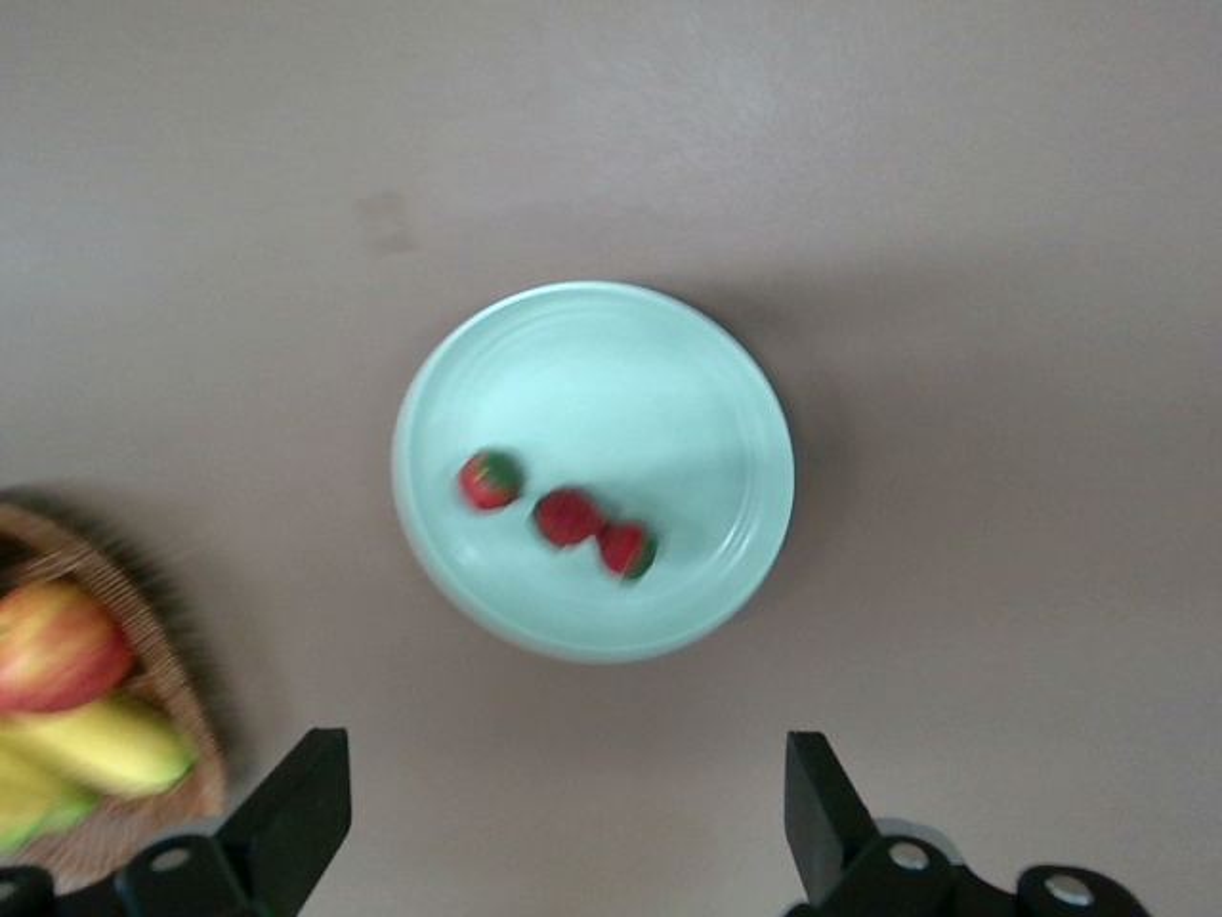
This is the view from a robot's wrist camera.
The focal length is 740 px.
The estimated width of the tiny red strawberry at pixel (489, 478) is 3.2 cm.
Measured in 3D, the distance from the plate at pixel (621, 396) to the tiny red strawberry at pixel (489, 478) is 8.0 cm.
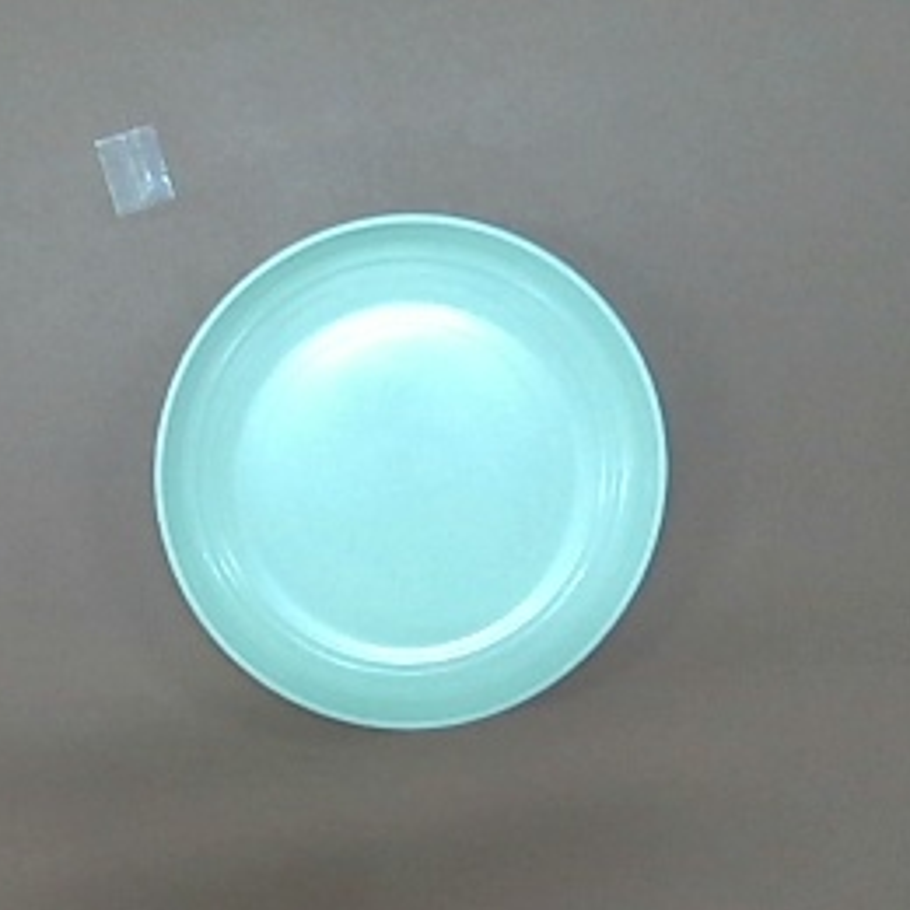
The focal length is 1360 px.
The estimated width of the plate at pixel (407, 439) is 19.7 cm.
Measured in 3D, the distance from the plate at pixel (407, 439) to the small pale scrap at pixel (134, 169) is 14.9 cm.
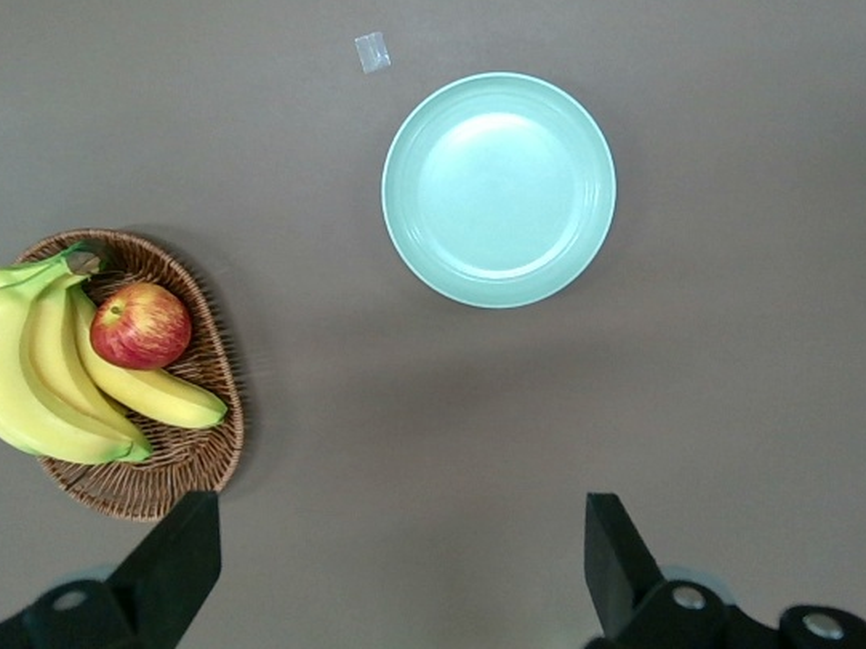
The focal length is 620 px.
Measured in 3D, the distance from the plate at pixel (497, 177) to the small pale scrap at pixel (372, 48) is 15.2 cm.
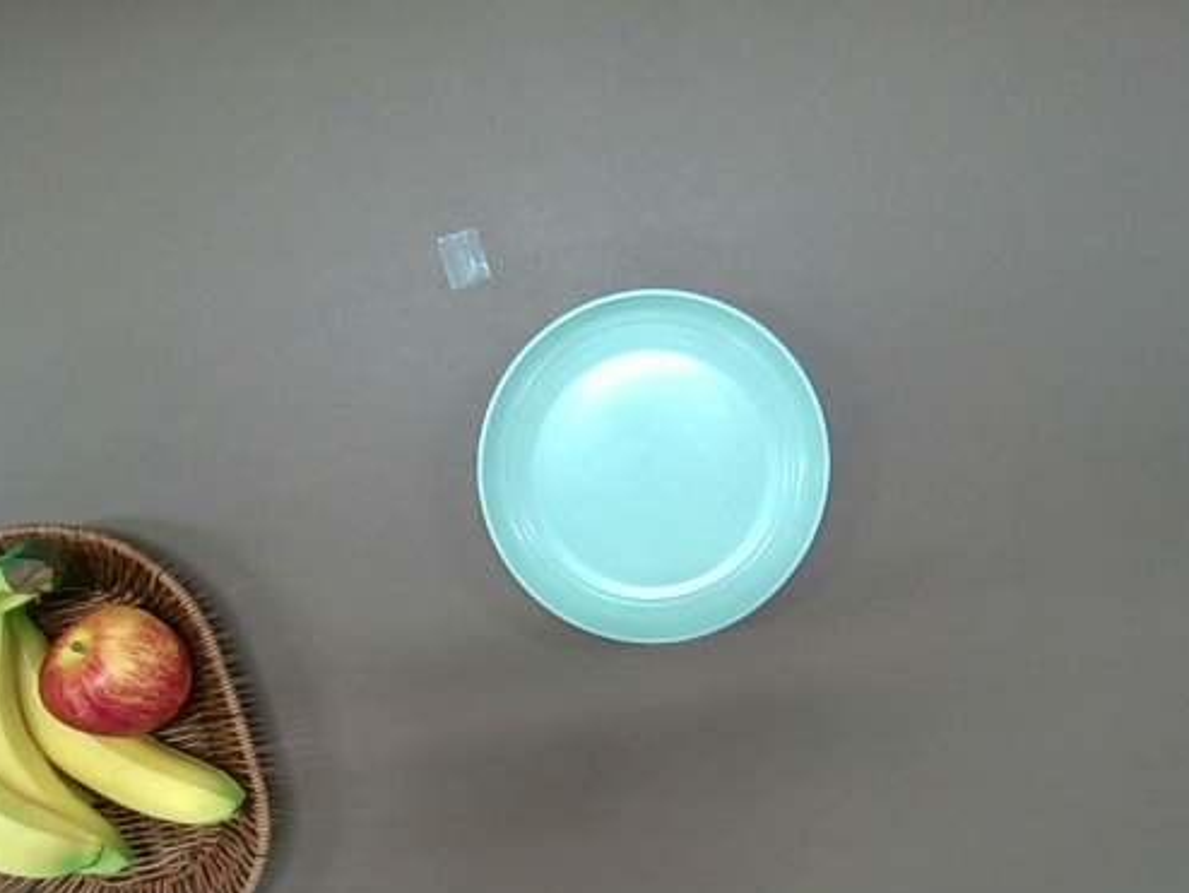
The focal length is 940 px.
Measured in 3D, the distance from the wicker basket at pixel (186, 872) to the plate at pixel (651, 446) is 37.8 cm.
